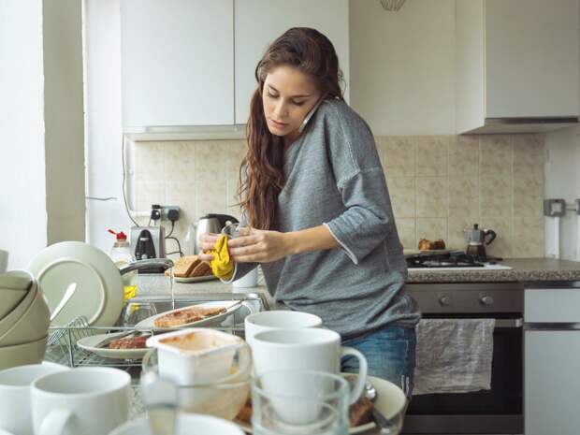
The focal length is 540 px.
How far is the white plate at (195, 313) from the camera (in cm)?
100.7
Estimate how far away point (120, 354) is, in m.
0.764
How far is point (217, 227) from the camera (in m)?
2.303
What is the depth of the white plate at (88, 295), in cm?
93.9
